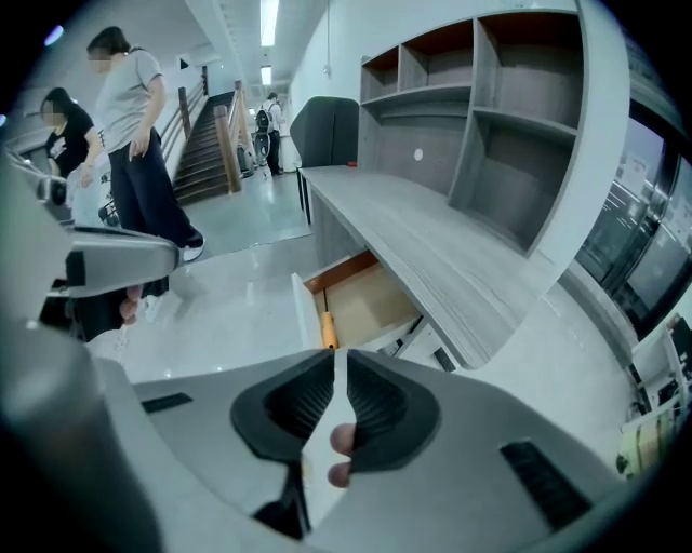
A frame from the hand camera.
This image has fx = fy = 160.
(1) Checking: how far is the screwdriver at 327,328 from point 274,132?
(A) 205.3 inches
(B) 135.4 inches
Solution: (B)
(2) checking depth order, the screwdriver at 327,328 or point 414,248 nearer the camera?
(A) the screwdriver at 327,328
(B) point 414,248
Solution: (B)
(3) Would point 283,279 be farther from the viewpoint than point 444,296?
(A) No
(B) Yes
Solution: (B)
(4) How far back from the lens is point 241,149?
(A) 100.2 inches
(B) 167.4 inches
Solution: (A)
(5) Along the viewing direction, how far away is point 369,318?
(A) 12.6 inches
(B) 6.5 inches
(C) 24.4 inches
(D) 47.2 inches
Solution: (A)
(6) Does the camera see point 274,132 at a greater distance than point 449,331?
(A) Yes
(B) No
Solution: (A)
